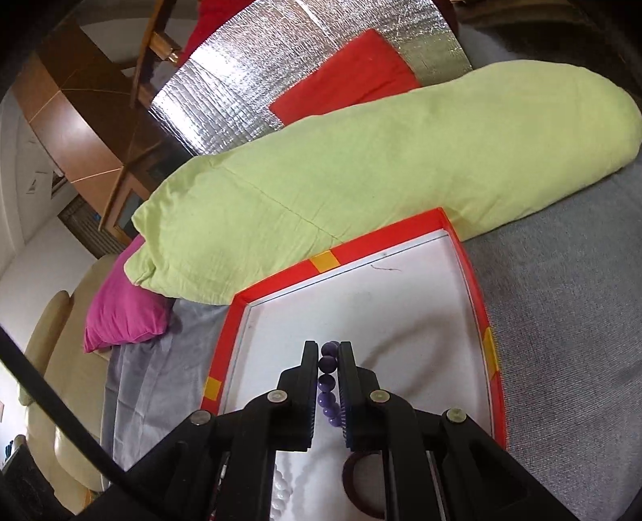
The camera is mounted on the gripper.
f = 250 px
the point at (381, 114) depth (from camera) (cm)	20.4
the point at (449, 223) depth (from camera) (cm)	16.9
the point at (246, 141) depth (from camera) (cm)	77.5
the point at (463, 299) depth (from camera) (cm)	15.0
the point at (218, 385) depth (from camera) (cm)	23.6
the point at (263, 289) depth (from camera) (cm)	29.1
